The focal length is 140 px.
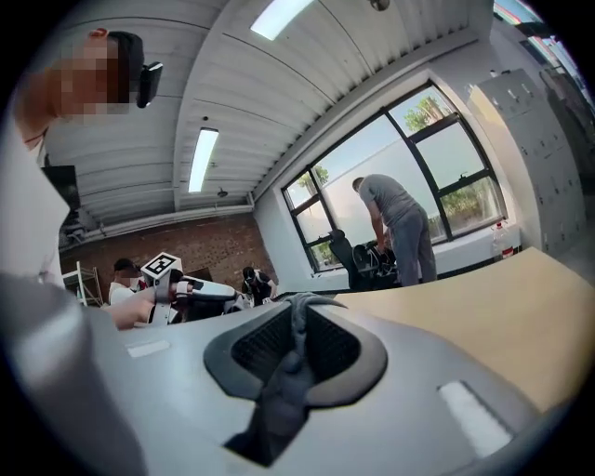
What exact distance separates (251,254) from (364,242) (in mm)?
2609

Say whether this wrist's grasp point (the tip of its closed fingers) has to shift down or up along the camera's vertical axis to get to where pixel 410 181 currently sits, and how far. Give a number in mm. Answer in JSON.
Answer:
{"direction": "up", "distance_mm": 805}

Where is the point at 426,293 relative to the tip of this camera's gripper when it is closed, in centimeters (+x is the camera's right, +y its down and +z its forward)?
(49.5, 17.3, 31.2)

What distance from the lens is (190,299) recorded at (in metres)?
0.186

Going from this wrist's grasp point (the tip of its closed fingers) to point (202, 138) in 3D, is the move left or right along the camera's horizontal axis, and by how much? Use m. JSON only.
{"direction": "left", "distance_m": 1.001}

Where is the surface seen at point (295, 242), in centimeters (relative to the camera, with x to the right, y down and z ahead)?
(-14.0, 13.8, 298.4)

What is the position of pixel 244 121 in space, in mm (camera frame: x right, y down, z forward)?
(-732, -1479, 1437)

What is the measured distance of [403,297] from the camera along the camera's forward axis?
1.562 feet

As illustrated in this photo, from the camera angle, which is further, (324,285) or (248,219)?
(248,219)

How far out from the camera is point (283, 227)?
10.061 ft

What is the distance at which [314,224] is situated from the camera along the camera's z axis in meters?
2.838

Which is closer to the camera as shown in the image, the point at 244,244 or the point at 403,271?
the point at 403,271

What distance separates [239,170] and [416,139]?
2931 mm

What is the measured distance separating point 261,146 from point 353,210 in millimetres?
1873

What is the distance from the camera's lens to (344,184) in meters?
2.286

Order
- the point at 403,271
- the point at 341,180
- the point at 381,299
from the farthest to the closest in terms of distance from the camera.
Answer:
1. the point at 341,180
2. the point at 403,271
3. the point at 381,299

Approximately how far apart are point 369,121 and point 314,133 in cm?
89.4

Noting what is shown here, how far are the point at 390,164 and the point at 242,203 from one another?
11.258 feet

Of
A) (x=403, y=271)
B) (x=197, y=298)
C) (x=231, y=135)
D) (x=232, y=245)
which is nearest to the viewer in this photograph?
(x=197, y=298)

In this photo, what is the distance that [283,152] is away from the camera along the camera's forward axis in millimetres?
2410

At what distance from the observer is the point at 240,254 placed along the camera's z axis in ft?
10.448

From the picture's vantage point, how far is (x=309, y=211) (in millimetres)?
2866

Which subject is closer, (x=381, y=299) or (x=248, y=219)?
(x=381, y=299)

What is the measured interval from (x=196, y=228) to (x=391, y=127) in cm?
405.3

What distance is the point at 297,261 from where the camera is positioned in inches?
117.73

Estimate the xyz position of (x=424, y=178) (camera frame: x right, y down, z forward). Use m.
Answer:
(1.653, -0.766, 1.451)

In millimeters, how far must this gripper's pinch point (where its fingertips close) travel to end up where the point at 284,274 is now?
3455
